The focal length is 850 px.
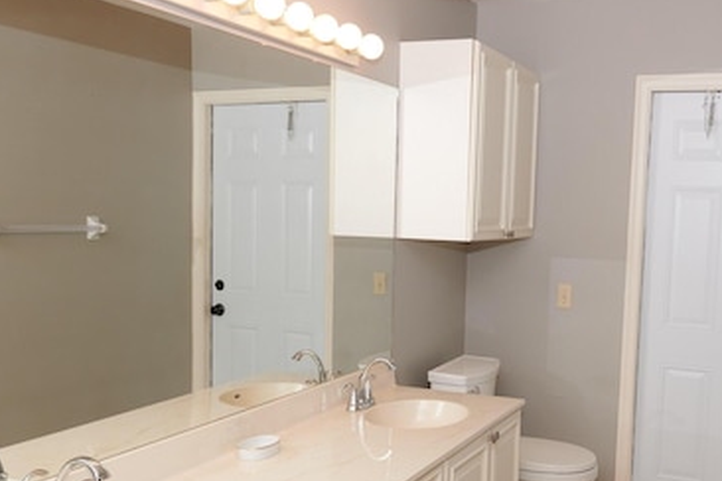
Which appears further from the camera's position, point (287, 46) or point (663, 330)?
point (663, 330)

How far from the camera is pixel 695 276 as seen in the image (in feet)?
12.1

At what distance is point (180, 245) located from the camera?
2261 mm

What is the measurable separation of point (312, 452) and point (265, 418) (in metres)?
0.23

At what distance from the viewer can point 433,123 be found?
10.6 ft

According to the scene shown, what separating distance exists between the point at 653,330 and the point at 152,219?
8.18 ft

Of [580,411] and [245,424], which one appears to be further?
[580,411]

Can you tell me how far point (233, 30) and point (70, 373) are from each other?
1014mm

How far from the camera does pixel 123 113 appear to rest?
209 centimetres

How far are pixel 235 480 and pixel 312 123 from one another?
1171mm

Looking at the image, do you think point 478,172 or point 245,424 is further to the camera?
point 478,172

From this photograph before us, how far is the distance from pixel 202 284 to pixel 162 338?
0.63 feet

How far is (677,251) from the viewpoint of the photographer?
372 cm

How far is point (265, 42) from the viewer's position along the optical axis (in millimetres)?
2495

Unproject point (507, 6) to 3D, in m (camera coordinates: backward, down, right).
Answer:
(-3.98, -1.09, 0.69)

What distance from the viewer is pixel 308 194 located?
2.74m

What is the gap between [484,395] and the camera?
3369 millimetres

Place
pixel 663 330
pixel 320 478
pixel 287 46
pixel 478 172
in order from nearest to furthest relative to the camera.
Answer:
pixel 320 478, pixel 287 46, pixel 478 172, pixel 663 330

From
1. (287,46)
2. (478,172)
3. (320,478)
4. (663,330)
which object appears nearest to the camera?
(320,478)

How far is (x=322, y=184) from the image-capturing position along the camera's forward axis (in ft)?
9.20

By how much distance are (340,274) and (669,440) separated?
6.17ft

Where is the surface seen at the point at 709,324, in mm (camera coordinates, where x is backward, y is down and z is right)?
(-3664, 372, 1551)

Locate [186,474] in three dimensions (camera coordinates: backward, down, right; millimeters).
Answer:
(-2176, 593, -439)
